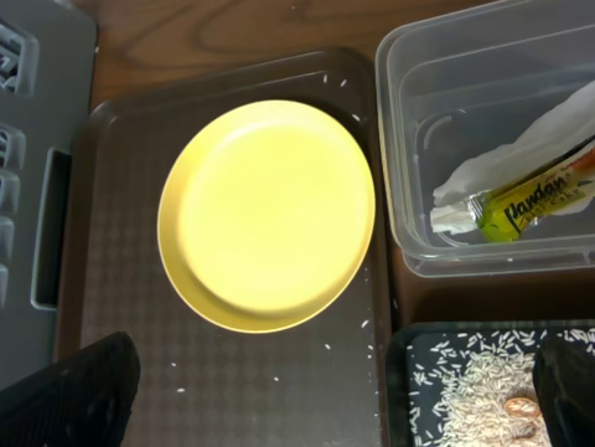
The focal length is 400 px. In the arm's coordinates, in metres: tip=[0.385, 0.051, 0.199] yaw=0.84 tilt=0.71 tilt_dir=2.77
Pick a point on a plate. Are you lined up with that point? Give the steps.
Plate: at (267, 209)
Spot straight below the gripper: (413, 333)
Error right in the picture ≈ -0.115 m
Error up in the picture ≈ 0.097 m
Picture right, in the arm's axes = (cos(yaw), sin(yaw)) = (cos(0.84), sin(0.84)) = (0.667, 0.745)
Picture up, in the arm's axes = (-sin(yaw), cos(yaw)) = (-0.745, 0.667)
Move = error right × picture right + error up × picture up = -0.115 × (0.667, 0.745) + 0.097 × (-0.745, 0.667) = (-0.149, -0.021) m
Target = tip + move = (0.385, 0.051) + (-0.149, -0.021) = (0.236, 0.030) m
Length of the move = √((-0.149)² + (-0.021)²) = 0.150 m
Lined up (within 0.02 m)? 0.150 ≥ 0.02, so no
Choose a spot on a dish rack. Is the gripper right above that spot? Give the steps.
Dish rack: at (16, 51)
Spot straight below the gripper: (413, 333)
Error right in the picture ≈ -0.338 m
Error up in the picture ≈ 0.242 m
Picture right, in the arm's axes = (cos(yaw), sin(yaw)) = (cos(0.84), sin(0.84)) = (0.667, 0.745)
Picture up, in the arm's axes = (-sin(yaw), cos(yaw)) = (-0.745, 0.667)
Move = error right × picture right + error up × picture up = -0.338 × (0.667, 0.745) + 0.242 × (-0.745, 0.667) = (-0.406, -0.090) m
Target = tip + move = (0.385, 0.051) + (-0.406, -0.090) = (-0.021, -0.039) m
Length of the move = √((-0.406)² + (-0.090)²) = 0.416 m
Lined up (within 0.02 m)? 0.416 ≥ 0.02, so no
